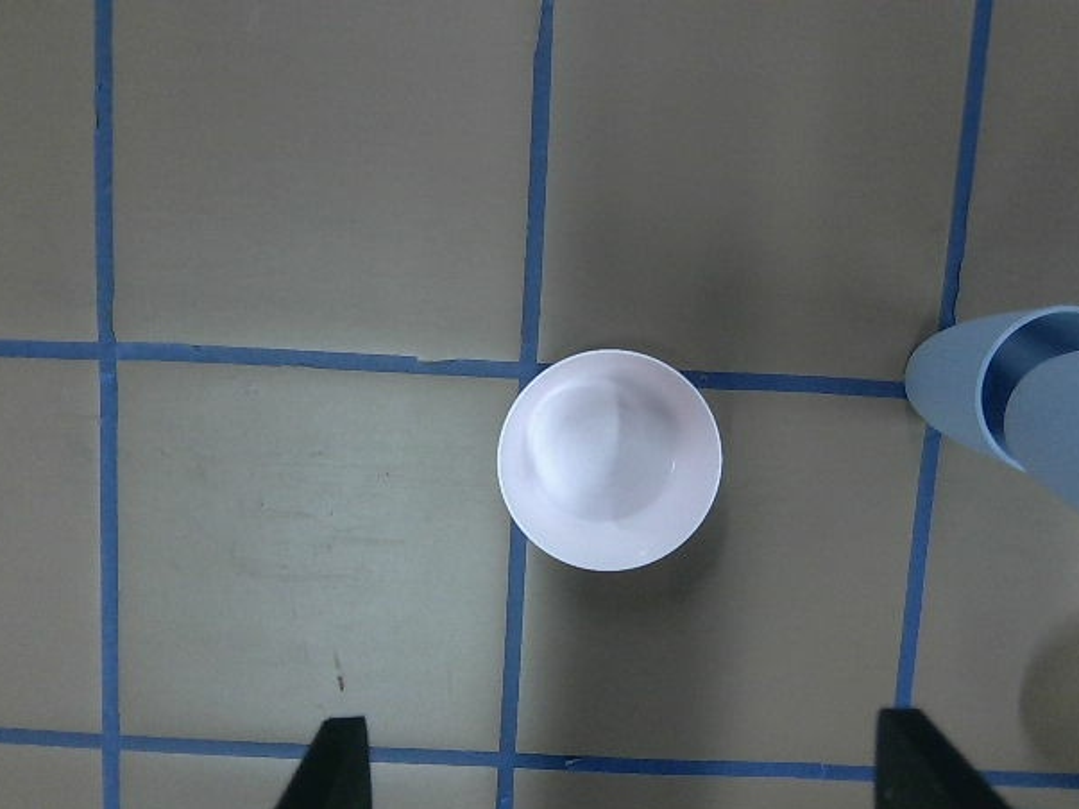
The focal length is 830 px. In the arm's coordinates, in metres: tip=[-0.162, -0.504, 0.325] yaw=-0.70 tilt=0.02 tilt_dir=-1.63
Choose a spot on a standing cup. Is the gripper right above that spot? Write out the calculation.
Standing cup: pixel (956, 385)
Spot straight below the gripper: (568, 464)
Gap right in the picture ~ 0.189 m
Gap up in the picture ~ 0.050 m
Picture right, in the arm's axes = (cos(yaw), sin(yaw)) = (cos(-0.70), sin(-0.70)) = (0.765, -0.644)
Picture up, in the arm's axes = (-sin(yaw), cos(yaw)) = (0.644, 0.765)
Move = gap right * picture right + gap up * picture up = 0.189 * (0.765, -0.644) + 0.050 * (0.644, 0.765) = (0.177, -0.083) m
Target = tip + move = (-0.162, -0.504) + (0.177, -0.083) = (0.015, -0.587) m
Length of the move = sqrt(0.177**2 + (-0.083)**2) = 0.195 m
Lined up (within 0.02 m)? 0.195 >= 0.02, so no
